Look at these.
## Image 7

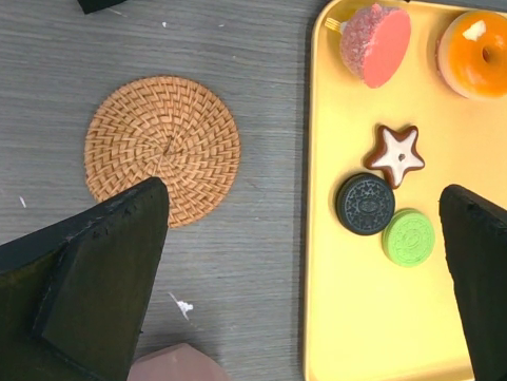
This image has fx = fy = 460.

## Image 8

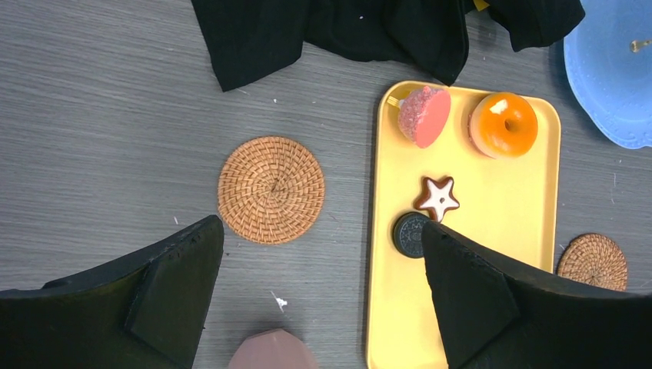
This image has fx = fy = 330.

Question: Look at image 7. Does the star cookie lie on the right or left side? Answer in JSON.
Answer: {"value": "right"}

